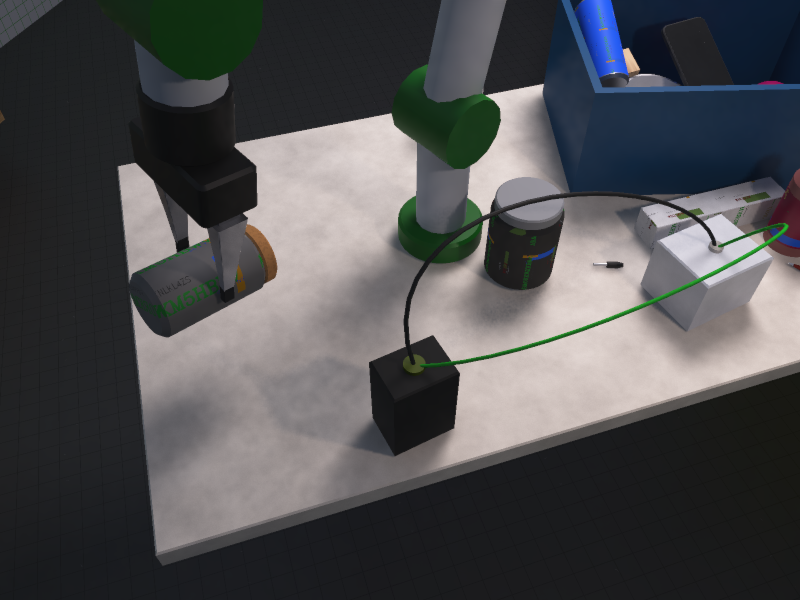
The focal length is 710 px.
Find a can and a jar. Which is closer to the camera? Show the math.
Can: pixel (603, 41), depth ~ 97.0 cm
Jar: pixel (197, 284), depth ~ 67.5 cm
Comparison: 67.5 < 97.0
Closer: jar
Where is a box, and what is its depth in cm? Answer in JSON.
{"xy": [707, 205], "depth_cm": 94.3}
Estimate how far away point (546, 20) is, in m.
2.817
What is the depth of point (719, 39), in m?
1.106
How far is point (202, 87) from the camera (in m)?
0.528
